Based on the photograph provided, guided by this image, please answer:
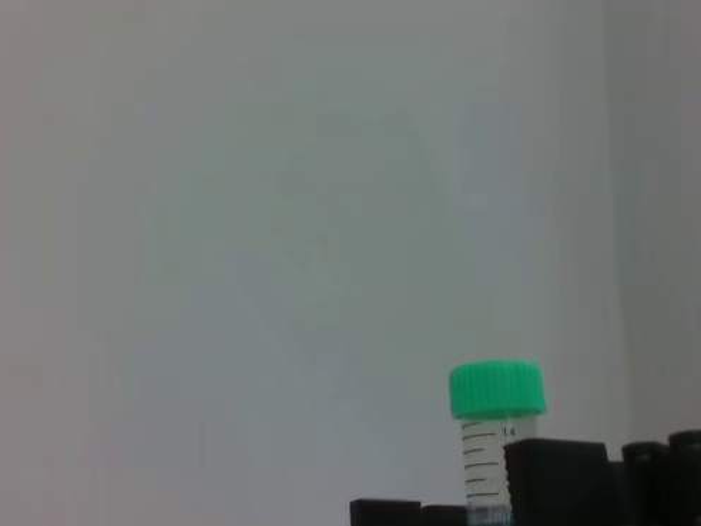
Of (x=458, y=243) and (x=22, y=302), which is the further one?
(x=458, y=243)

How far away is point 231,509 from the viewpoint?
0.426 m

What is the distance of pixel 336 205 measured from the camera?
19.20 inches

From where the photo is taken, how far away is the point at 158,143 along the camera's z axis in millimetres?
423

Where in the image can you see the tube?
[499, 419]

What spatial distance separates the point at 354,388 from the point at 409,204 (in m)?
0.117

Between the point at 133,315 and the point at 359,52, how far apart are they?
0.691 ft

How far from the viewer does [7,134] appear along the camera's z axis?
0.378m

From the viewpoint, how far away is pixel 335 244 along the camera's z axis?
1.589 ft

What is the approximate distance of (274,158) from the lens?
1.523 feet

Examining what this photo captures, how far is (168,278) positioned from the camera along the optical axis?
41.8cm

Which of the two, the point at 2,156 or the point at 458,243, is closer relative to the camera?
the point at 2,156

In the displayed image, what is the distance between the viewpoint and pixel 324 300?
18.72 inches

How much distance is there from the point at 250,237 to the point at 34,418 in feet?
0.460

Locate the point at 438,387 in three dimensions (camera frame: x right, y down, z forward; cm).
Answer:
(5.2, 7.4, 52.0)

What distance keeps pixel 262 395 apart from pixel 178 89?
161 millimetres

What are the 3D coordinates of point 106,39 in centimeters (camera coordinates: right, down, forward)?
(-11.6, -10.7, 41.0)
